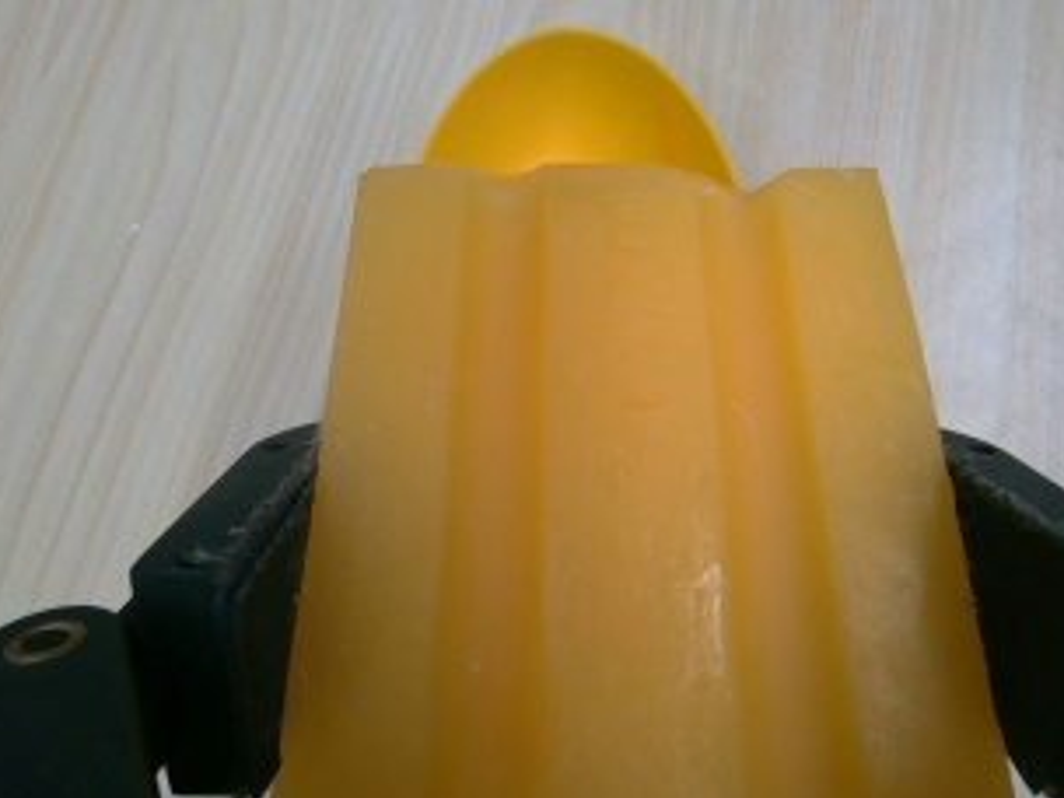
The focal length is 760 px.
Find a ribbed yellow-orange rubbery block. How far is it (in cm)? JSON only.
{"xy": [638, 628], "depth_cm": 7.3}
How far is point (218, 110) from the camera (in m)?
0.252
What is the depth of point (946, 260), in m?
0.214
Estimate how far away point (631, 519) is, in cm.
7.6
